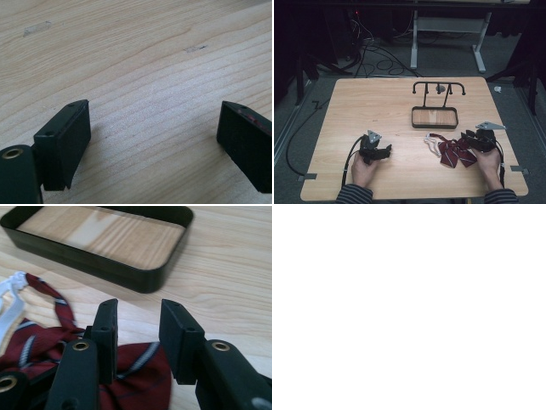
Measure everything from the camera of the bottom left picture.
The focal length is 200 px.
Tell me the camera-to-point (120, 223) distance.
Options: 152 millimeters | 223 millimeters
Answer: 223 millimeters
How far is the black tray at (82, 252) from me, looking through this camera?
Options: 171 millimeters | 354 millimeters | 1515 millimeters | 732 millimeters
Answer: 171 millimeters
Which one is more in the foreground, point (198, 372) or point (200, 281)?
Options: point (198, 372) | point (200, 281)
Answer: point (198, 372)
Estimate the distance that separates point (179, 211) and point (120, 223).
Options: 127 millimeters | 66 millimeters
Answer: 66 millimeters
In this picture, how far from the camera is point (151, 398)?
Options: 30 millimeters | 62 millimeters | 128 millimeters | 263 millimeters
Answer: 128 millimeters
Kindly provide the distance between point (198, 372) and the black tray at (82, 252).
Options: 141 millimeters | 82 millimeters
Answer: 141 millimeters
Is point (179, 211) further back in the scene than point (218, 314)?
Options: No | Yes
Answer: Yes
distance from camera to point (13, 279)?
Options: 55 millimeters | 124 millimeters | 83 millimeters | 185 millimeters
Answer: 185 millimeters
